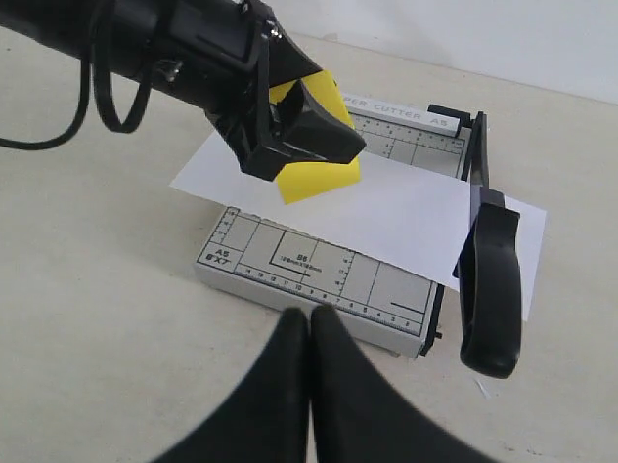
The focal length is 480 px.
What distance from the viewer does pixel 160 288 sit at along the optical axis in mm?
397

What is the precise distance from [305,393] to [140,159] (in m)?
0.44

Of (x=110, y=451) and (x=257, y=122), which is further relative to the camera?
(x=110, y=451)

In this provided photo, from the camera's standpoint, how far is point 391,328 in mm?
335

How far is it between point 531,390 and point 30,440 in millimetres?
344

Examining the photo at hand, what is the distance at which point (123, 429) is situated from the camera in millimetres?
335

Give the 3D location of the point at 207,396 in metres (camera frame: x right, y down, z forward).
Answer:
(-0.071, 0.116, 0.347)

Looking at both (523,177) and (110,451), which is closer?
(110,451)

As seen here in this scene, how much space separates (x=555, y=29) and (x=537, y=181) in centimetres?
16.2

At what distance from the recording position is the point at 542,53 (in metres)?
0.51

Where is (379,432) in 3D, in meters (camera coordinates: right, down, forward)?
(0.010, 0.027, 0.068)

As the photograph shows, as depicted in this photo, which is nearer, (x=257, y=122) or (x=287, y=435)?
(x=287, y=435)

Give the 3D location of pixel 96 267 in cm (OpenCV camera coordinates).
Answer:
(-17.9, 3.0, 40.9)

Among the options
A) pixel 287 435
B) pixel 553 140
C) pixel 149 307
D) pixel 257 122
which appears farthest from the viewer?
pixel 553 140

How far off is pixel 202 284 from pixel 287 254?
81 mm

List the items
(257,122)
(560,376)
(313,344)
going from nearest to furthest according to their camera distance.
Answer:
(313,344) → (257,122) → (560,376)

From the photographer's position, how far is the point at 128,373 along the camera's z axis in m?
0.36

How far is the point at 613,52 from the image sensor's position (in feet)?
1.58

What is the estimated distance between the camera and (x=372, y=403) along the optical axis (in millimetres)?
76

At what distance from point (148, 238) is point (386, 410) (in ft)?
1.26

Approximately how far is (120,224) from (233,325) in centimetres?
14.8

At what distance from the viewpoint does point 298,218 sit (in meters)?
0.39

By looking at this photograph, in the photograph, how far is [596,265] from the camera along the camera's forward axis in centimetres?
40.6
